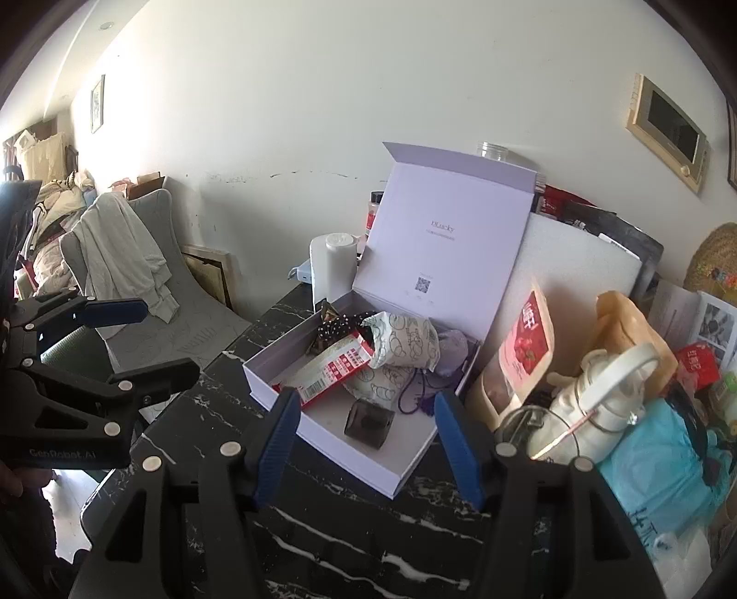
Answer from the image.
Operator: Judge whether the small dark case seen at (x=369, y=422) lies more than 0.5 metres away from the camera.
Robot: no
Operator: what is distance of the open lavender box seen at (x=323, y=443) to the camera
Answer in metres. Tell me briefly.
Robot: Close to 0.284 metres.
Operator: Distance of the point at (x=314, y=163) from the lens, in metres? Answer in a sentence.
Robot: The depth is 0.609 metres.
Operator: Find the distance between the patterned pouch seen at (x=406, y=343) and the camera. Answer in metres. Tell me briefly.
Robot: Roughly 0.330 metres from the viewpoint.
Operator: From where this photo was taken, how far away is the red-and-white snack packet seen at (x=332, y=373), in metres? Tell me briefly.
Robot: Close to 0.342 metres.
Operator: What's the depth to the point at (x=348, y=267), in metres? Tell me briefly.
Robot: 0.456 metres, roughly.
